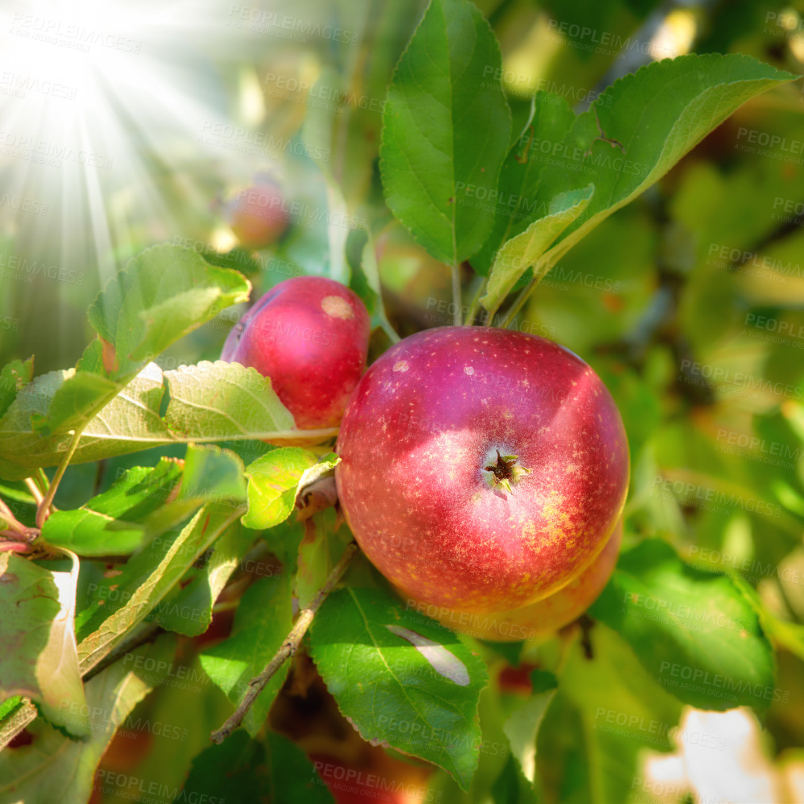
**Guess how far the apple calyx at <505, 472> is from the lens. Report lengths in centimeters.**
Looks like 21.5 cm.

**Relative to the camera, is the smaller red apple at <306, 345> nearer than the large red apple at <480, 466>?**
No.

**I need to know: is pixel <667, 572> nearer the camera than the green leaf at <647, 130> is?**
No.

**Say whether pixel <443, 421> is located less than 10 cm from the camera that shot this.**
No.

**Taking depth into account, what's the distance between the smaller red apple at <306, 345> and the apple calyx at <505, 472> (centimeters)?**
7.2 cm or so.

